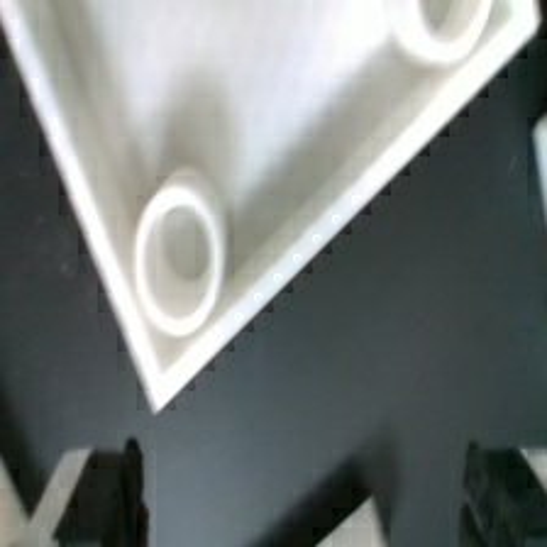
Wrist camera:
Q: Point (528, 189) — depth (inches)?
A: 7.3 in
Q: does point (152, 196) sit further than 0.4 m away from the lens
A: no
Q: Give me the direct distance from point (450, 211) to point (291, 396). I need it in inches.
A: 3.6 in
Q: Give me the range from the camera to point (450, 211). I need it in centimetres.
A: 18.4 cm
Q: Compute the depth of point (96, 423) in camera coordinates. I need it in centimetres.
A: 18.3 cm
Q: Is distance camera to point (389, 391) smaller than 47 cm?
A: yes
